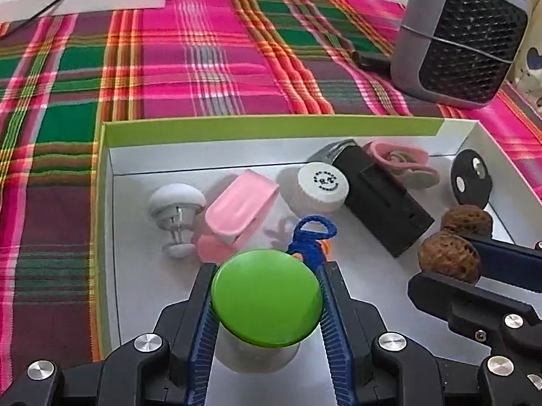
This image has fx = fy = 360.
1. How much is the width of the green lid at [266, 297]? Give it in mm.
32 millimetres.
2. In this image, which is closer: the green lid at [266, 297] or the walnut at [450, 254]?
The green lid.
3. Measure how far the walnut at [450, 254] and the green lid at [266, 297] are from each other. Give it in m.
0.080 metres.
